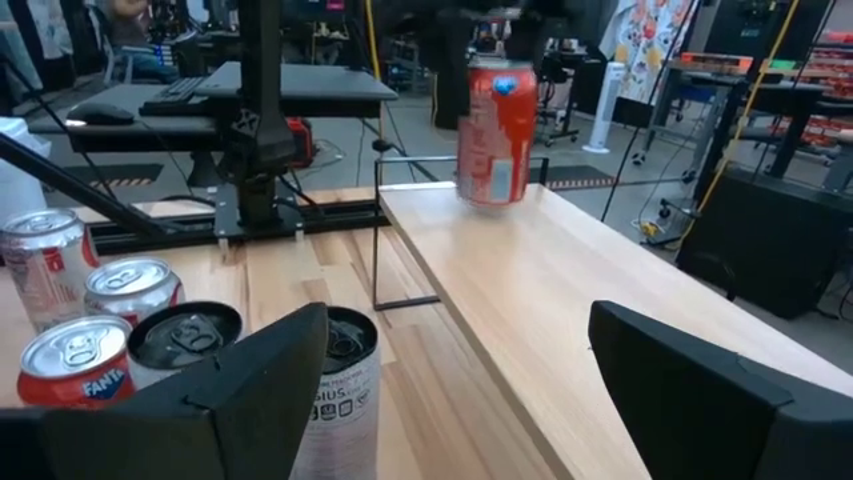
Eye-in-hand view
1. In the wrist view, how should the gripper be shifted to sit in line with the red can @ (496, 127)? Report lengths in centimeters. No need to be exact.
5 centimeters right, 2 centimeters up.
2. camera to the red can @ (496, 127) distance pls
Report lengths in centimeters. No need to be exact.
~36 centimeters.
